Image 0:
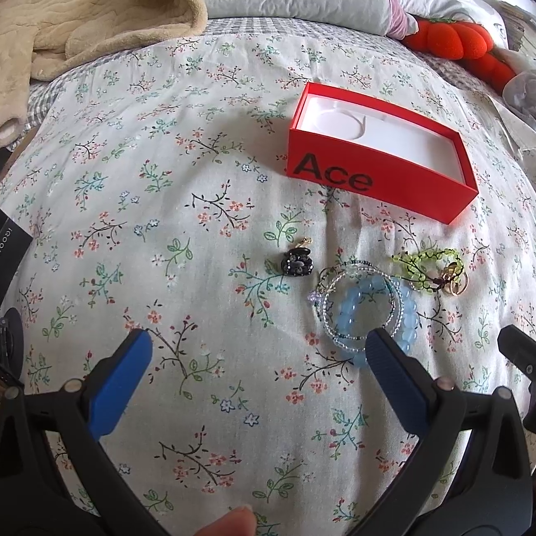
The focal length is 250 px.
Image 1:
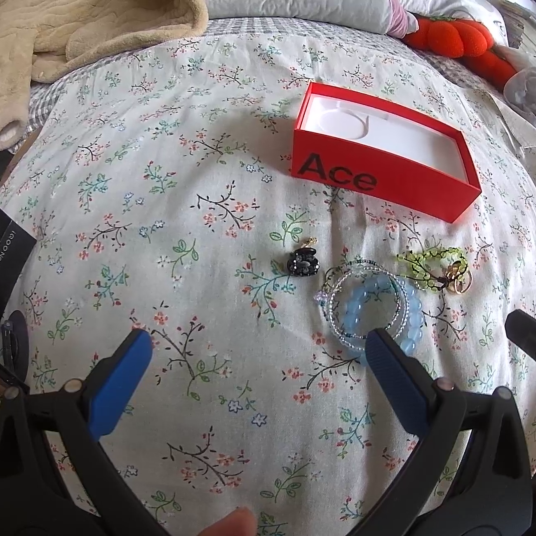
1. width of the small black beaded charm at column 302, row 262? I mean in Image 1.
2.4 cm.
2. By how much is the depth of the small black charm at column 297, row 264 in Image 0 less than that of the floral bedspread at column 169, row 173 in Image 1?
4.9 cm.
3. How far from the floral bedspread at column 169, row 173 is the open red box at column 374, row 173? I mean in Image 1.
19.2 cm.
